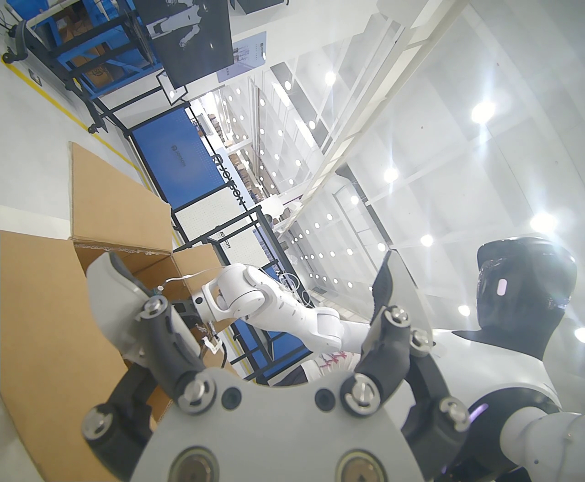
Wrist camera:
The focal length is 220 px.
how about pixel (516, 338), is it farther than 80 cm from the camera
no
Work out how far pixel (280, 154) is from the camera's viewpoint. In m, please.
about 6.211 m
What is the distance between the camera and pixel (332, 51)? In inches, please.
about 160.2 in
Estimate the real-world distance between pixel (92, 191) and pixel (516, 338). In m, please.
about 0.795 m
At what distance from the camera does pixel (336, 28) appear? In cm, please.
about 344.1 cm
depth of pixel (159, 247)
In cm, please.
about 44.0 cm
